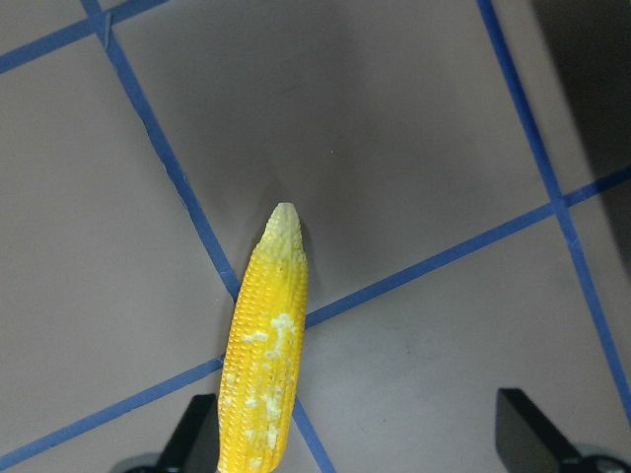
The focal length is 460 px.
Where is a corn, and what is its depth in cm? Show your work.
Location: (261, 364)
Edge pixels: (230, 334), (301, 344)
Apparent span = √((301 − 230)² + (344 − 334)²) = 72 px
True span ≈ 4.6 cm
Depth = focal length × true span / apparent span = 460 × 4.6 / 72 = 29.4 cm
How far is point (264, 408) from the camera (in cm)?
28.8
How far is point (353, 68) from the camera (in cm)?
30.5
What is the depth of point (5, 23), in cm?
28.1
